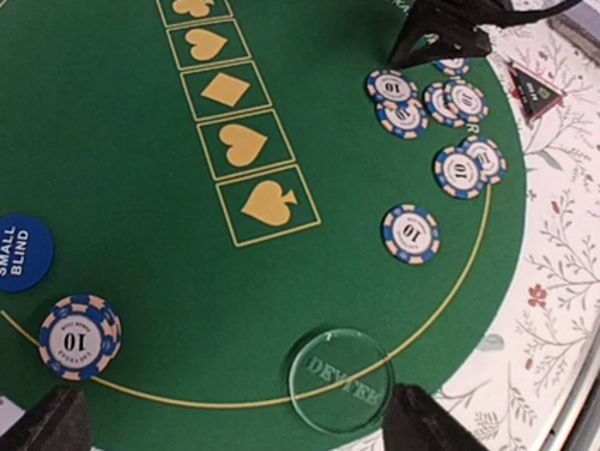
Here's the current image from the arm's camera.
### With the camera turning rightward, would whatever is at the centre of the current view leave the shot later or earlier than the blue button seen at (x=16, y=252)?
Later.

### If the blue button seen at (x=16, y=252) slid straight away from the gripper, which way would it move across this image, left or right?
Left.

### From the camera's view, to sweep the chip seen at (x=410, y=227) away from the gripper, do you sweep to the left?
No.

